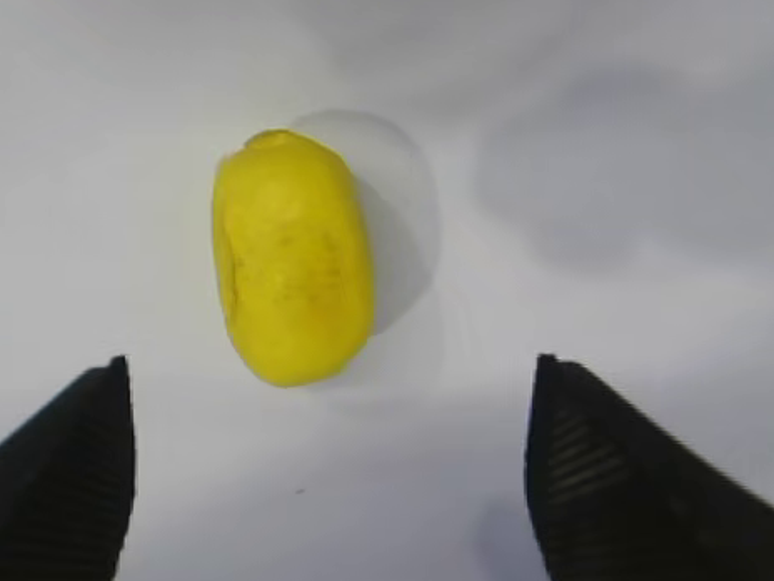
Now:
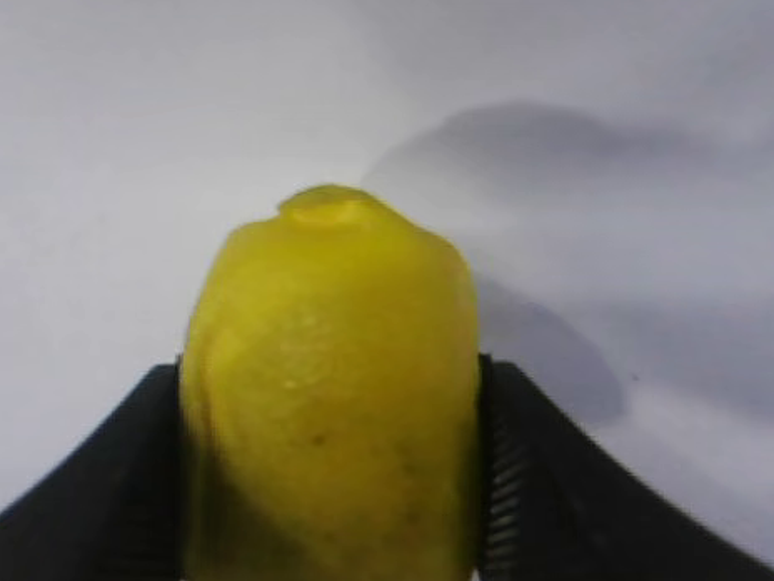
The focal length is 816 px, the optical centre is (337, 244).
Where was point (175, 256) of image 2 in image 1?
[186, 179]
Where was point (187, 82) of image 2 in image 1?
[193, 67]
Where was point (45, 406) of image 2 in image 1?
[99, 286]
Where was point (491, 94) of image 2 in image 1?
[377, 70]
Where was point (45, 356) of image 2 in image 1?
[99, 251]
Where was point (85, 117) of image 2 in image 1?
[128, 91]
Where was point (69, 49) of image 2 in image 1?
[118, 48]
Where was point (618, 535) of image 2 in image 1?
on the gripper
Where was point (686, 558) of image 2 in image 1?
on the gripper
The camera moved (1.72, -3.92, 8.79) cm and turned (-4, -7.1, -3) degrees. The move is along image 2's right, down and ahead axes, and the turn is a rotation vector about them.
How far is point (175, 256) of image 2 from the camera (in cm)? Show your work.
Same point in image 1: (186, 179)
Lens distortion: small
Corrected for the turn = (186, 179) rotated by (4, 7.1, 3) degrees = (293, 117)
Shift in y = 117 - 256 = -139 px
Pixels from centre = 117 - 244 = -127 px
Depth = (focal length * move down - pixels from centre * move ahead) / shift = (816 * (-3.92) - (-127) * 8.79) / (-139) = (-3198.72 - (-1116.33)) / (-139) = -2082.39 / (-139) = 15.0 cm
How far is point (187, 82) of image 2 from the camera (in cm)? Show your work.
Same point in image 1: (193, 67)
Lens distortion: small
Corrected for the turn = (193, 67) rotated by (4, 7.1, 3) degrees = (305, 4)
Shift in x = 305 - 187 = 118 px
Pixels from centre = 305 - 337 = -32 px
Depth = (focal length * move right - pixels from centre * move ahead) / shift = (816 * 1.72 - (-32) * 8.79) / 118 = (1403.52 - (-281.28)) / 118 = 1684.8 / 118 = 14.3 cm
